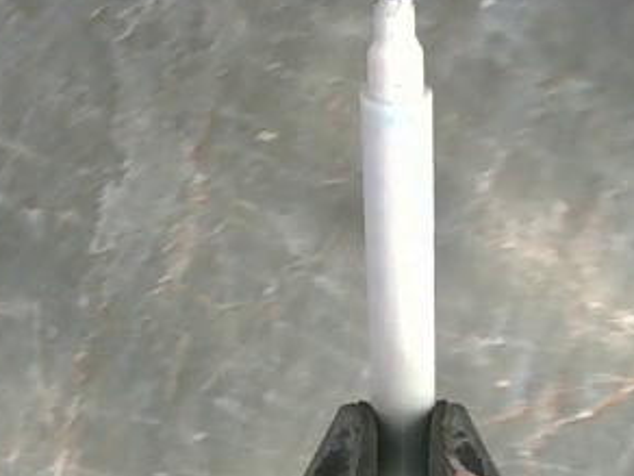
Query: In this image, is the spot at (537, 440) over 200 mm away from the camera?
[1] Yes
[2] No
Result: 1
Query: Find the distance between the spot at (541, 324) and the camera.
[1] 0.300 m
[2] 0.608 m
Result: 1
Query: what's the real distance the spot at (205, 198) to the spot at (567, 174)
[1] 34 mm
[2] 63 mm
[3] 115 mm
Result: 3
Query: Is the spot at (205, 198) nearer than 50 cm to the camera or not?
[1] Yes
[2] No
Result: 1
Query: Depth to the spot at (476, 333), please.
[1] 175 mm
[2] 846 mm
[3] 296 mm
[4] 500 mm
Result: 3
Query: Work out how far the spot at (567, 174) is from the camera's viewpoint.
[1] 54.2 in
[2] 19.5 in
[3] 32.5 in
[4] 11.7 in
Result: 4
